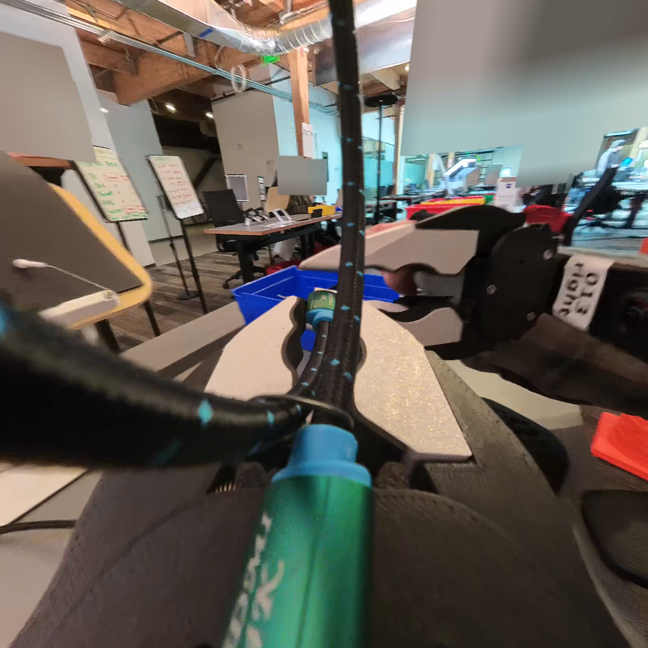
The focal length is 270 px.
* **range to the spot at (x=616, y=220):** 4.840 m
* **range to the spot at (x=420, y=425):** 0.068 m
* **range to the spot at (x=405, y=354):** 0.091 m
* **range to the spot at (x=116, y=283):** 0.370 m
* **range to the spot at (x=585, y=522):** 0.239 m
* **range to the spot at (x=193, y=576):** 0.042 m
